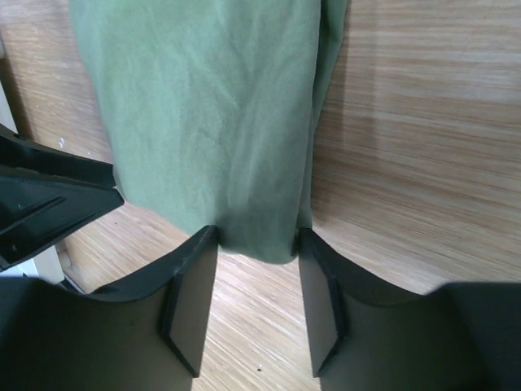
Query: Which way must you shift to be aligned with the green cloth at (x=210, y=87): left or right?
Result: left
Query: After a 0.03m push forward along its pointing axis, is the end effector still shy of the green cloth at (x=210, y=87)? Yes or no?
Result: yes
